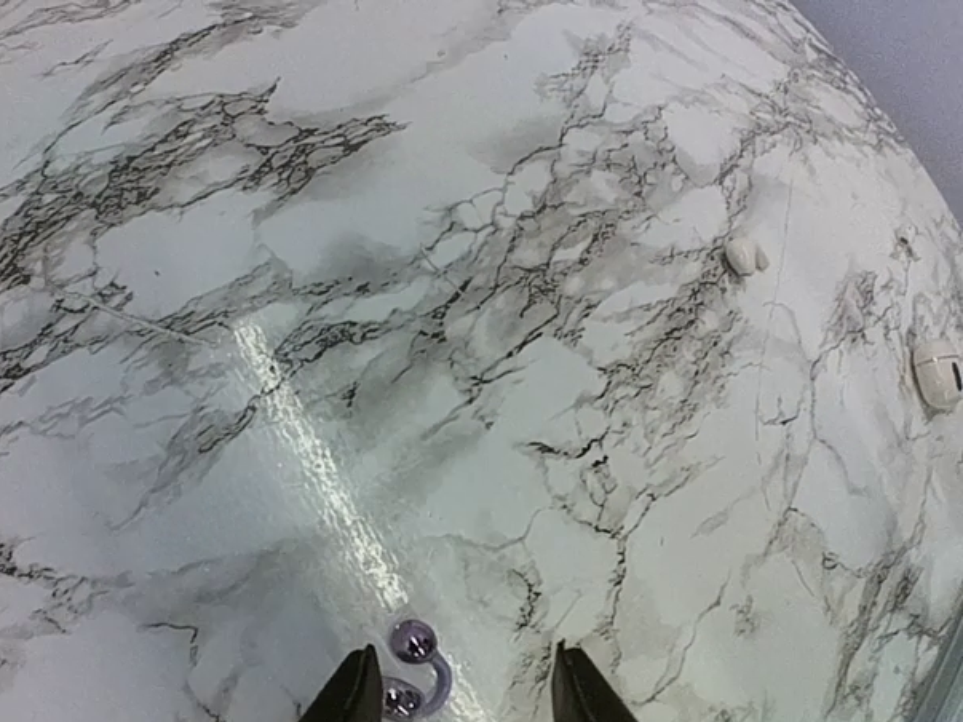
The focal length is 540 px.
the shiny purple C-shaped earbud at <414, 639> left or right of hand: left
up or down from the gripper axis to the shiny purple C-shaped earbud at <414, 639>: down
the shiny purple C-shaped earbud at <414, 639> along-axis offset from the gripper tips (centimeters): 4
